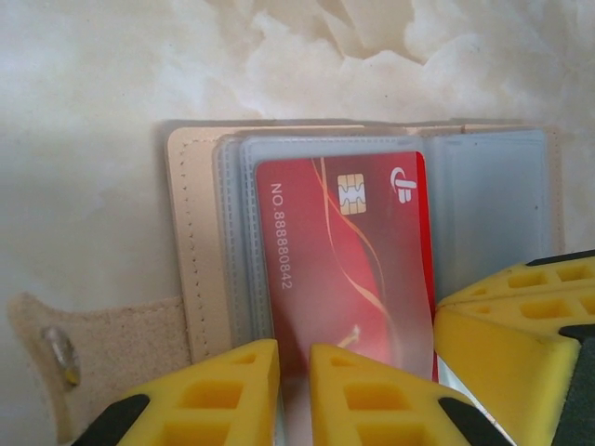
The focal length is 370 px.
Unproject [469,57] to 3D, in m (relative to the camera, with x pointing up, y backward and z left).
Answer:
(0.065, -0.139, -0.068)

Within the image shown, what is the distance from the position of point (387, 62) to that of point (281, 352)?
9.8 centimetres

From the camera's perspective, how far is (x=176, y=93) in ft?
0.299

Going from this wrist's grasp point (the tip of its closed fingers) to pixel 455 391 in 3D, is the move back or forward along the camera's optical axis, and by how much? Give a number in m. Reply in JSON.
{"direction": "back", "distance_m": 0.027}

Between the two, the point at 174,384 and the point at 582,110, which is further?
the point at 582,110

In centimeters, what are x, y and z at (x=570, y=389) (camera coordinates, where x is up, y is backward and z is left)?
(-3.7, -8.2, -6.3)

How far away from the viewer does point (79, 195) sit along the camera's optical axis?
82 mm

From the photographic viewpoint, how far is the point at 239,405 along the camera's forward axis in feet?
0.201

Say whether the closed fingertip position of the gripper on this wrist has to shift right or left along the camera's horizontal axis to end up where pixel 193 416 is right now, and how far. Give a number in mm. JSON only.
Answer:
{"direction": "left", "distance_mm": 16}

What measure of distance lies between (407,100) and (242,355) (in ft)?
0.323

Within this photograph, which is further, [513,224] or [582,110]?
[582,110]

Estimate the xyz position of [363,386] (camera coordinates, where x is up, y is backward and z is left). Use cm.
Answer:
(-3.1, -7.0, -1.4)

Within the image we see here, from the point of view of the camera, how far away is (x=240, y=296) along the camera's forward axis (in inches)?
3.64

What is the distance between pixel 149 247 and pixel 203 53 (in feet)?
0.170

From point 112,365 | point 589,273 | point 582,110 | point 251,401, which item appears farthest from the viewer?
point 582,110

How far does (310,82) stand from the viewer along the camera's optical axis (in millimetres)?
108

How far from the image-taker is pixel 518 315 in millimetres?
96

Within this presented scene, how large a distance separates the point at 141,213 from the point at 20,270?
0.027 meters

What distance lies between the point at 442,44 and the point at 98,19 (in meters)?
0.113

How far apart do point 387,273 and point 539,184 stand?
0.089 meters

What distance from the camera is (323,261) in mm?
97

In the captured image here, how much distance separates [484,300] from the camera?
0.108 meters

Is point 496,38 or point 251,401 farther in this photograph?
point 496,38

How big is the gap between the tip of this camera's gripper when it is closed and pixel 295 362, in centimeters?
0.3

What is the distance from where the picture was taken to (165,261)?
8.9 centimetres

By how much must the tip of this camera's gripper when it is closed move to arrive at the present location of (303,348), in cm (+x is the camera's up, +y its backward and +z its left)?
(0.2, -0.3, -0.2)

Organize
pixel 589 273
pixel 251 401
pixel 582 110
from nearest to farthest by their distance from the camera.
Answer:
pixel 251 401 → pixel 589 273 → pixel 582 110
